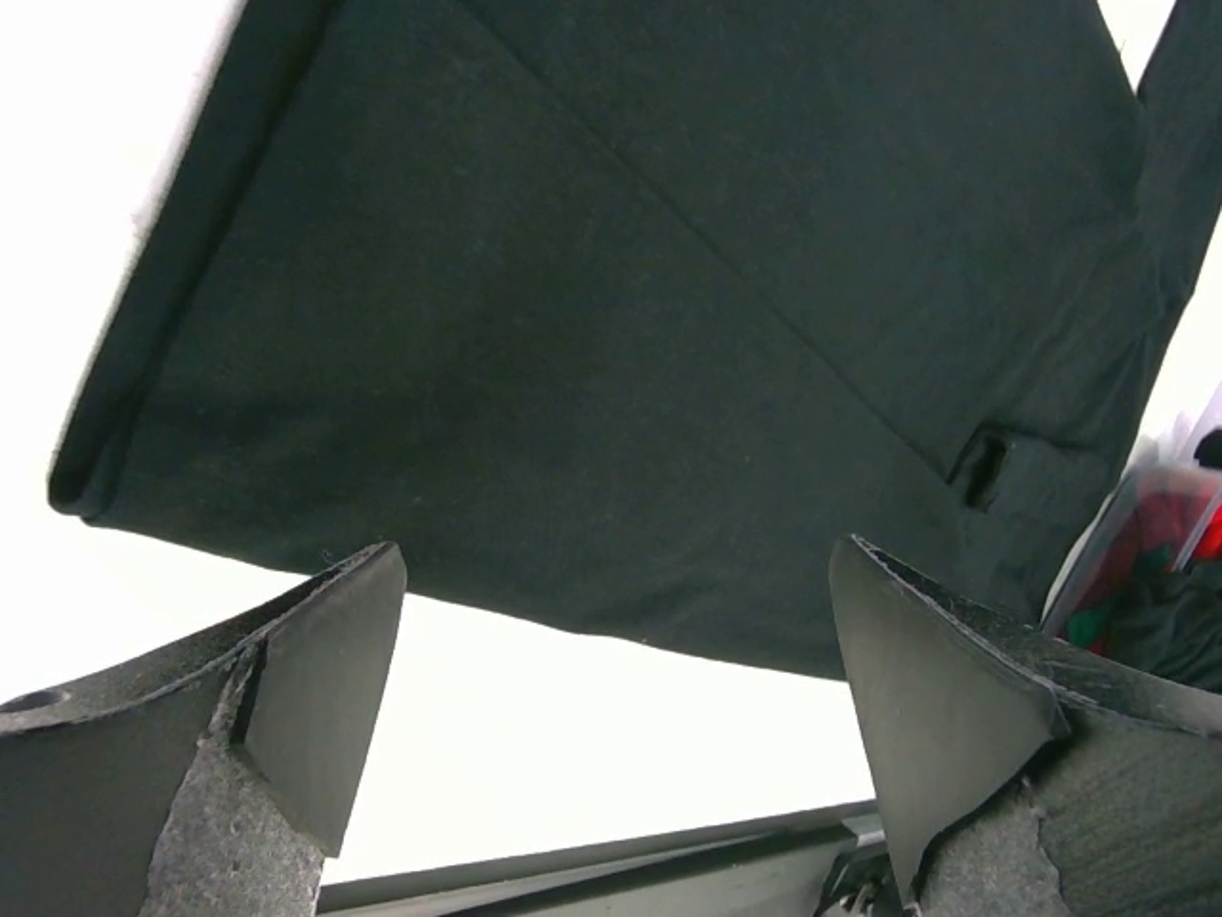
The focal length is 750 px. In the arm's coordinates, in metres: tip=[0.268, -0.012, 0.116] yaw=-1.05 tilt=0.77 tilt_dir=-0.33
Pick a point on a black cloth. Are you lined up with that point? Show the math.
Black cloth: pixel (604, 304)
Spot straight below the gripper: (408, 412)
Error right in the image ≈ 0.074 m
Error up in the image ≈ 0.024 m
Image right, in the arm's axes = (cos(yaw), sin(yaw)) = (cos(-1.05), sin(-1.05)) = (0.498, -0.867)
Image up, in the arm's axes = (-sin(yaw), cos(yaw)) = (0.867, 0.498)
Move = error right × image right + error up × image up = 0.074 × (0.498, -0.867) + 0.024 × (0.867, 0.498) = (0.058, -0.052) m
New position = tip + move = (0.268, -0.012) + (0.058, -0.052) = (0.326, -0.064) m
Length of the move = √(0.058² + (-0.052)²) = 0.078 m
Lined up (within 0.02 m)? 0.078 ≥ 0.02, so no
